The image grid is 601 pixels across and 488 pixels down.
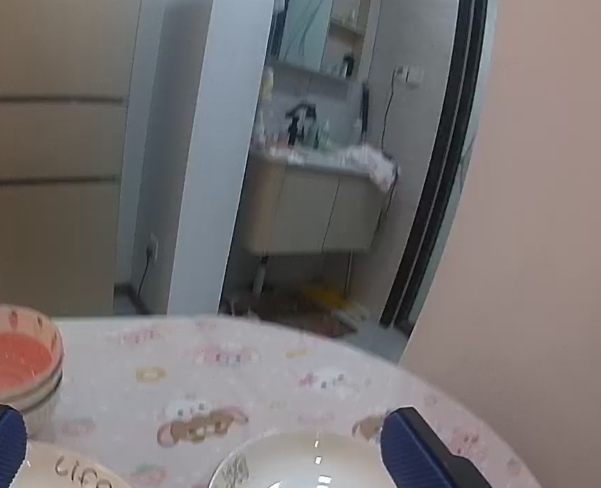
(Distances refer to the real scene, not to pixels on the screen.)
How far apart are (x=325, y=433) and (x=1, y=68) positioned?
1.145 m

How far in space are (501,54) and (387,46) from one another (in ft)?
6.020

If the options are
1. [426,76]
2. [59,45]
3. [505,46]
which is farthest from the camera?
[426,76]

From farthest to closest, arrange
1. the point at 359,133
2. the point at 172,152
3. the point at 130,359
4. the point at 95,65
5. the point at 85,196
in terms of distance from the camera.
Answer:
the point at 359,133, the point at 172,152, the point at 85,196, the point at 95,65, the point at 130,359

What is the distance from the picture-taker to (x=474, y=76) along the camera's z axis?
1884mm

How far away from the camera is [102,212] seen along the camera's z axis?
3.946ft

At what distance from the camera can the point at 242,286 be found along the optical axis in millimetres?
2302

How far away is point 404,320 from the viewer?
7.639 ft

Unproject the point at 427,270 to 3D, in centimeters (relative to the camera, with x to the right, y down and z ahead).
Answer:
(69.2, 13.1, 222.8)

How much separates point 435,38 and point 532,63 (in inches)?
66.67

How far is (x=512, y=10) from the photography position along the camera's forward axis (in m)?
0.552

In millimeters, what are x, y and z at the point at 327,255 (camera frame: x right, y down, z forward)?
(167, 67, 2645)

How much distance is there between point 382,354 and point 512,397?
1.523 metres

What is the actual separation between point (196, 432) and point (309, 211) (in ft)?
4.893

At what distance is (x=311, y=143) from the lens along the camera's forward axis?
7.124 ft

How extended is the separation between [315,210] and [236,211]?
0.389 metres

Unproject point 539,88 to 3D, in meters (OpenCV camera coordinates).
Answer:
(0.372, -0.234, 0.540)

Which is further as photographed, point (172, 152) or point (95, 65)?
point (172, 152)

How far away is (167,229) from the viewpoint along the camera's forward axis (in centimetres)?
154.9

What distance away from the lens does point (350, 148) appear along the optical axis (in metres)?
2.155

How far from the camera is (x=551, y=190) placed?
538 millimetres

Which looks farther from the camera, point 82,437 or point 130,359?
point 130,359

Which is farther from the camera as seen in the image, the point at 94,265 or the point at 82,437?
the point at 94,265
